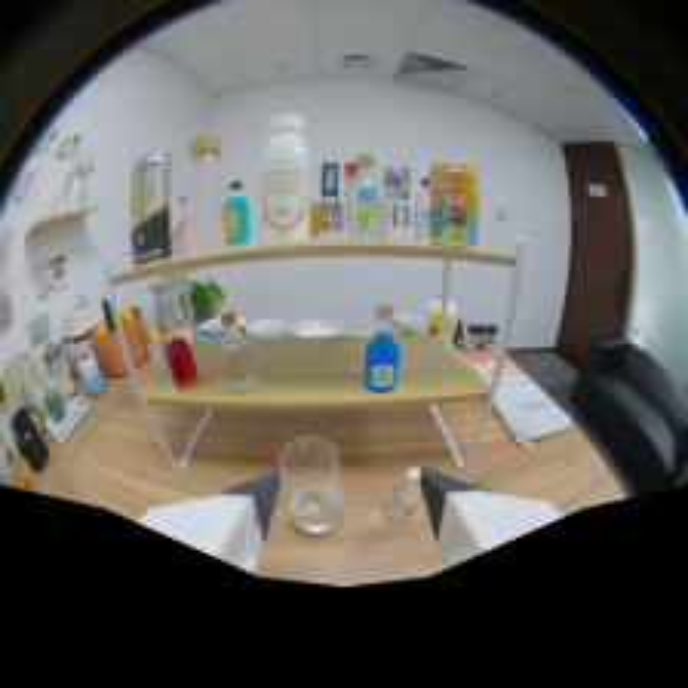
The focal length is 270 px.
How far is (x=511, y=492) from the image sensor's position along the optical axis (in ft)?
1.022

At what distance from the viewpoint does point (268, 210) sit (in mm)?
227

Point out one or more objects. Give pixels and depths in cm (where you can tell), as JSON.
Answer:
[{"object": "dark chair", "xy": [637, 406]}, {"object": "clear bottle", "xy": [234, 357]}, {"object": "red bottle", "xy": [182, 360], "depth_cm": 29.8}, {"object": "two-tier wooden shelf", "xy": [314, 376], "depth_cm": 35.3}, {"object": "brown door", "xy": [591, 247]}, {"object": "wood-grain counter", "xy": [170, 477], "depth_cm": 34.0}]

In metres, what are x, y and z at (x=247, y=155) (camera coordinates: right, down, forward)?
(-0.750, -1.480, 1.579)

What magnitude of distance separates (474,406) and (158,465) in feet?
2.117

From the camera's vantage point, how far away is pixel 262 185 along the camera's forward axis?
0.220m

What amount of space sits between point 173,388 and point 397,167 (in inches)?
81.53

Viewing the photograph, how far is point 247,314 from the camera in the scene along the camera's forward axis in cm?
213.0

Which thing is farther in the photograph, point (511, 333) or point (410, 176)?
point (410, 176)

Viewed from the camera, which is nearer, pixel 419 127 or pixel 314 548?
pixel 314 548

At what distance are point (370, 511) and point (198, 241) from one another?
0.397 m

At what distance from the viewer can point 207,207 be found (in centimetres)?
22.4

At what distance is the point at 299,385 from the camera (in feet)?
1.087

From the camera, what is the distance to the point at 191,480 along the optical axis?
1.129ft

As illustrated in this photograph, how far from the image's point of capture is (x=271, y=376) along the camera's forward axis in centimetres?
35.2

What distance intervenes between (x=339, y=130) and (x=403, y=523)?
2259mm

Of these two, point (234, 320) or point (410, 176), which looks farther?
point (410, 176)

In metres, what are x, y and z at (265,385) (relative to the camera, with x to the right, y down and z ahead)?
(-0.101, 0.051, 0.332)
